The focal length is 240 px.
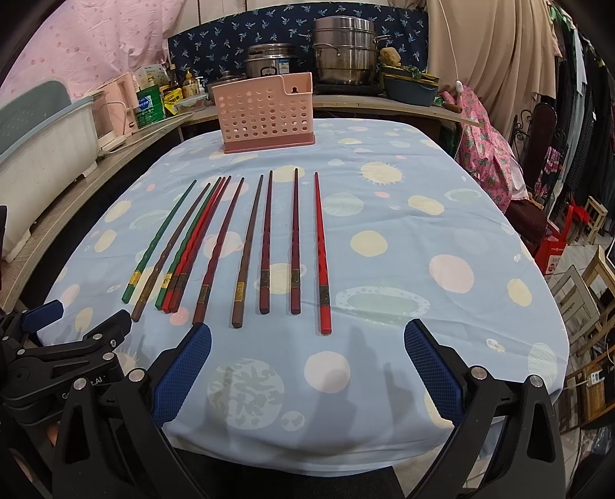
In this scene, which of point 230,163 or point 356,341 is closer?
point 356,341

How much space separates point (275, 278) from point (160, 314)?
111 mm

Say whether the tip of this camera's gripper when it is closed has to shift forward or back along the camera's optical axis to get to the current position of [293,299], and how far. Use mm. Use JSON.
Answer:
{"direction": "forward", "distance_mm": 51}

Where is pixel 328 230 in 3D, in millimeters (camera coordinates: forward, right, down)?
(239, 20, -28)

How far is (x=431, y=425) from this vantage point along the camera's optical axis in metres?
0.11

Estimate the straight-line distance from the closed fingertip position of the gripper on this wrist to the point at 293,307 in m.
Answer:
0.05

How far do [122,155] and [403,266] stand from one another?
606mm

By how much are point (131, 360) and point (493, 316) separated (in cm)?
30.6

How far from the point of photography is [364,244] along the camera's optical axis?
0.22 meters

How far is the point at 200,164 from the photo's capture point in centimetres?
40.0

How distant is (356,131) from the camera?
0.48 m

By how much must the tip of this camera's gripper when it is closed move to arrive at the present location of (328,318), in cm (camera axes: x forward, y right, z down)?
(3.9, 1.3, 0.7)

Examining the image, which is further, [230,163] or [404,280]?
[230,163]

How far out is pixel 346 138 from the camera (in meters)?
0.44

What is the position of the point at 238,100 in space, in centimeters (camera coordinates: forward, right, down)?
(35.2, -12.8, -28.8)

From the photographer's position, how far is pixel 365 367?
142 millimetres

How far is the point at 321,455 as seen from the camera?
10.3cm

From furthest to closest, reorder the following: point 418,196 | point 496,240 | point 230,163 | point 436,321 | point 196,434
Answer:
point 230,163
point 418,196
point 496,240
point 436,321
point 196,434

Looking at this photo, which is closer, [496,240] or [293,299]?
[293,299]

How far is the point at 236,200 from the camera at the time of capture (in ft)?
0.96

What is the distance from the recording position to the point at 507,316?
149 mm

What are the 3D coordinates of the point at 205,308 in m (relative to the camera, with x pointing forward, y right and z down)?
(0.179, -0.085, 0.041)

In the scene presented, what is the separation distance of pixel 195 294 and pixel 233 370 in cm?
8.2

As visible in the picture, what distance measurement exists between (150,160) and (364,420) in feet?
2.41

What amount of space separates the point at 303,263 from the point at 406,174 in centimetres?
22.5

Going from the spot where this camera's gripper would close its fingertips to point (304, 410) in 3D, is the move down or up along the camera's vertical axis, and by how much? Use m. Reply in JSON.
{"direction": "down", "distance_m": 0.057}

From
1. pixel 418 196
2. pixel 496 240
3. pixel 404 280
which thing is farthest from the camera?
pixel 418 196
